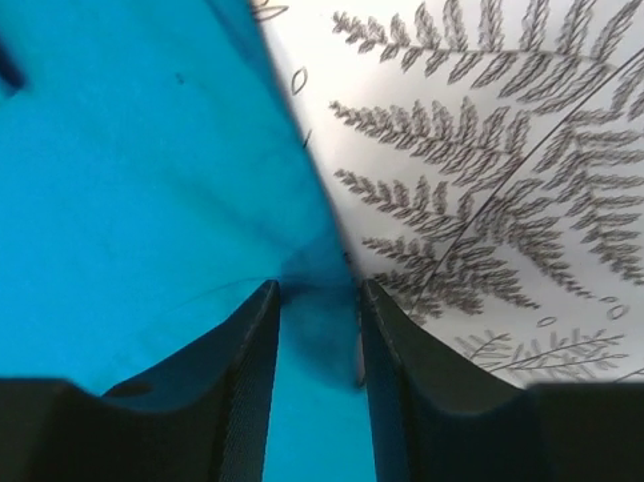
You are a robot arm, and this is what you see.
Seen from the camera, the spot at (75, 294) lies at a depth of 20.3 cm.
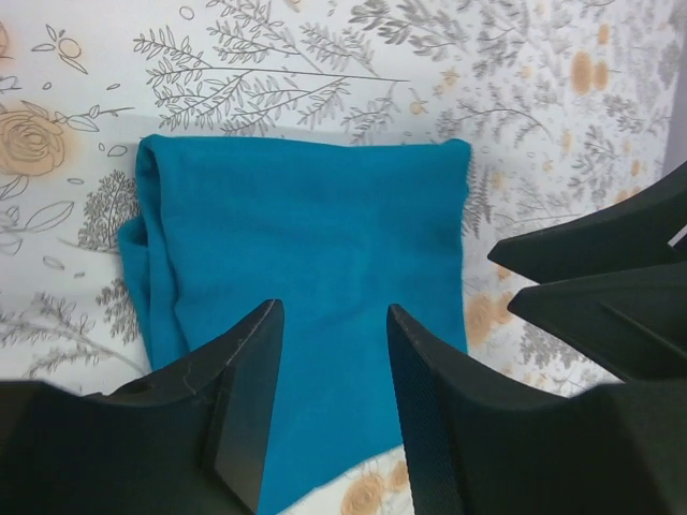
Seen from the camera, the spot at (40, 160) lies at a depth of 17.4 cm.
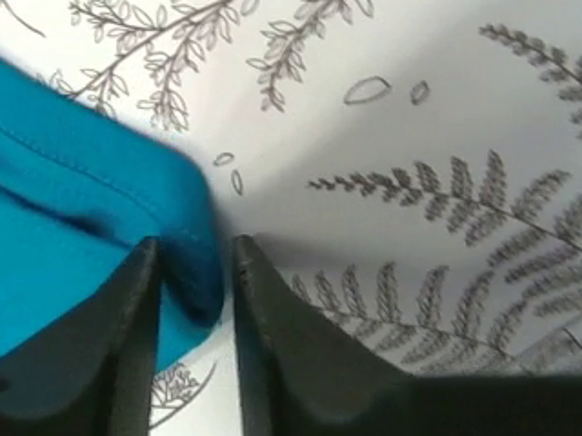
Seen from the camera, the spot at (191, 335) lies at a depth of 16.5 cm.
